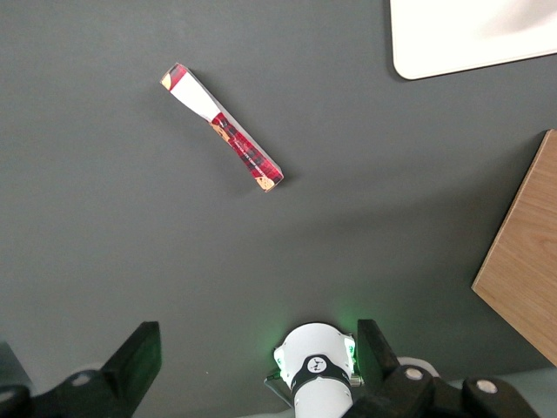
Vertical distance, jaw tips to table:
48.6 centimetres
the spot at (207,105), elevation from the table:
8.3 centimetres
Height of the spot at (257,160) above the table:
9.2 centimetres
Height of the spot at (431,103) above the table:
0.0 centimetres
